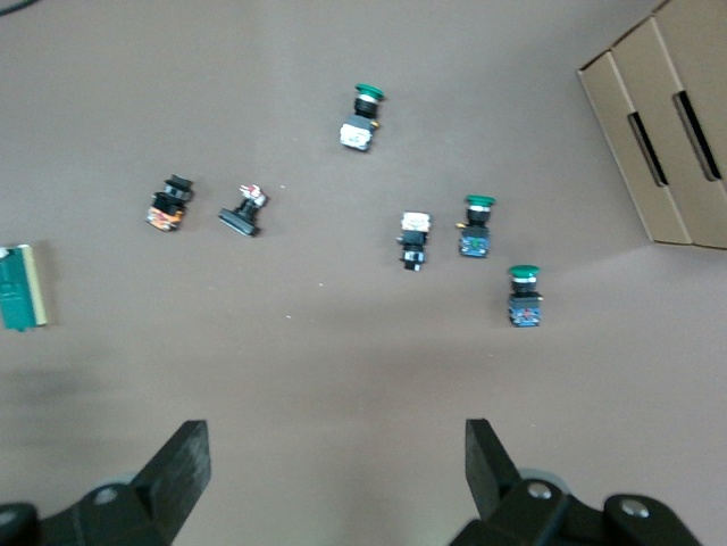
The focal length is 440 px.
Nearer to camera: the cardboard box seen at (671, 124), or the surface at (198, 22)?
the cardboard box seen at (671, 124)
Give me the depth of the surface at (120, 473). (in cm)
roughly 69.5 centimetres
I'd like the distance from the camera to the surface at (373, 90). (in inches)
roughly 21.6 inches
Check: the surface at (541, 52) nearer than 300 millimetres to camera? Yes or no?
no
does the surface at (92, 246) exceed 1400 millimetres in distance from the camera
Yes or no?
no
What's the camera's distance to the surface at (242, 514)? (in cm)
roughly 68.2 centimetres
